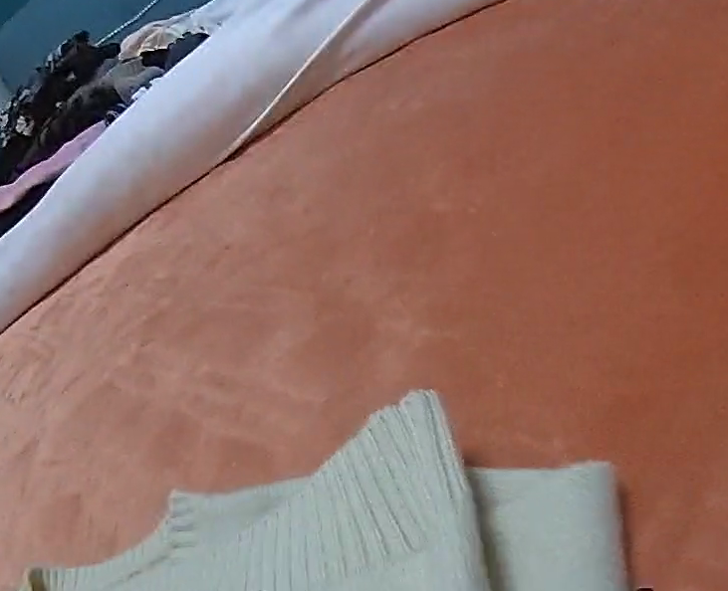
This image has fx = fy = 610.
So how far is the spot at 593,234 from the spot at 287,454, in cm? 19.7 centimetres
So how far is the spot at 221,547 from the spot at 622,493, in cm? 17.9 centimetres
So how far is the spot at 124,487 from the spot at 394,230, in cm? 25.0 centimetres
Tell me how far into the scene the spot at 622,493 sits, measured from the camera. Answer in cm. 19.1 centimetres
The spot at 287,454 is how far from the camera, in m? 0.305 metres
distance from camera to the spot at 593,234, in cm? 31.5 centimetres
